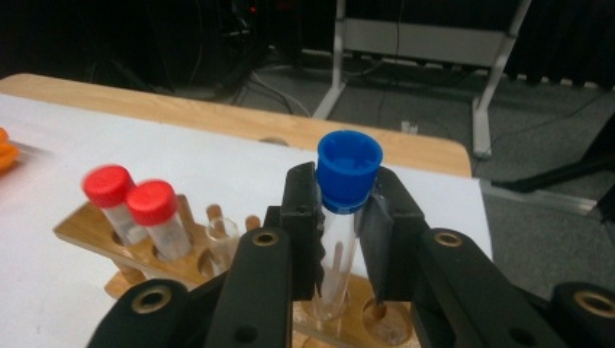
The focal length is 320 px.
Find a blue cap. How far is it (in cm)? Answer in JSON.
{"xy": [348, 150], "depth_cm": 8.5}
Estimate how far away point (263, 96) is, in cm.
175.6
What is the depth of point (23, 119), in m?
0.435
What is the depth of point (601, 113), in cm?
158.9
